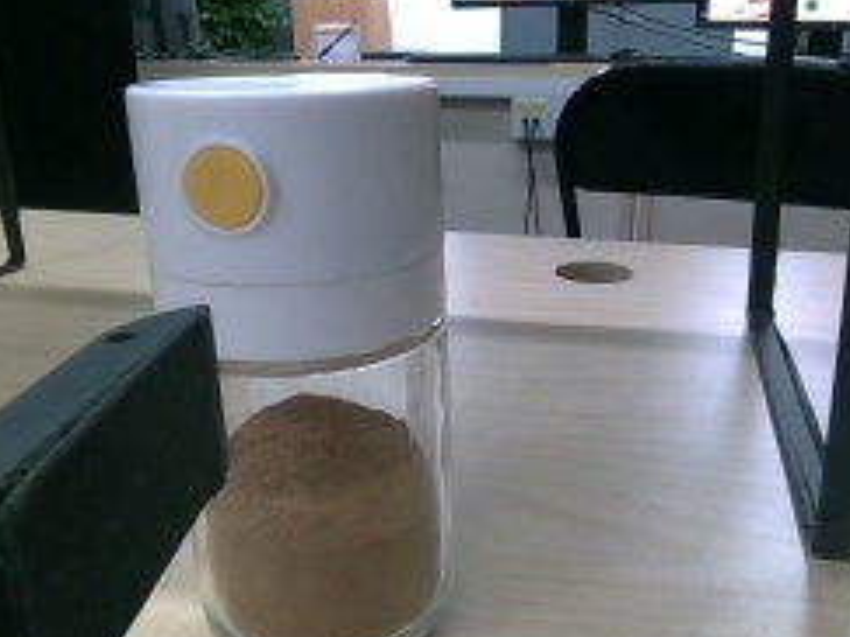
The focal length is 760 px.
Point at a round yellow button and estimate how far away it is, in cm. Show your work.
Position in the image: (222, 176)
Edge pixels: (223, 148), (223, 229)
Span in pixels = 229 - 148 = 81 px
Actual span ≈ 1.4 cm
Depth = focal length × actual span / span in pixels = 760 × 1.4 / 81 = 13.1 cm
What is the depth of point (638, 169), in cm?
95.1
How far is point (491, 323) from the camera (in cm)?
39.5
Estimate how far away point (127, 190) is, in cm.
144.9
